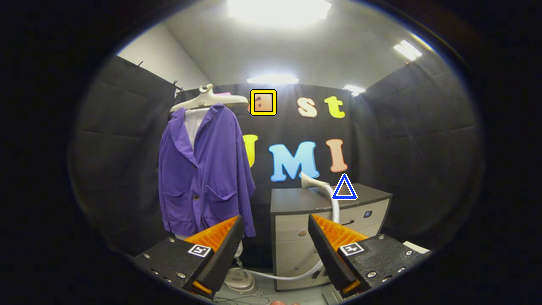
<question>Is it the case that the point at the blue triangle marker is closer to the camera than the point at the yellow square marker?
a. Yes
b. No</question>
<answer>a. Yes</answer>
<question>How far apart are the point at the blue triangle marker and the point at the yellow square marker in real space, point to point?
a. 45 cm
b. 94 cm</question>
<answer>b. 94 cm</answer>
